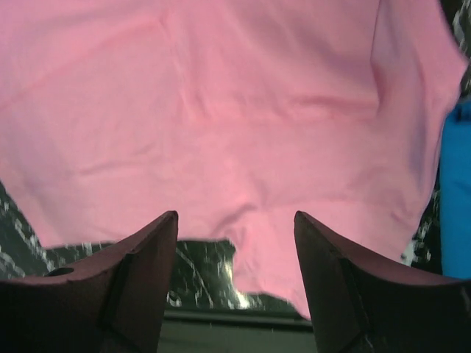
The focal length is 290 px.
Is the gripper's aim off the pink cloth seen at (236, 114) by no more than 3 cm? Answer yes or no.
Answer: no
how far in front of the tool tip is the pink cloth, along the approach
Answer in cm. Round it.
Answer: 16
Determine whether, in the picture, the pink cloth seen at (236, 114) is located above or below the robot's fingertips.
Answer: above
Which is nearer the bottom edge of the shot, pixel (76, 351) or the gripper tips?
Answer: pixel (76, 351)
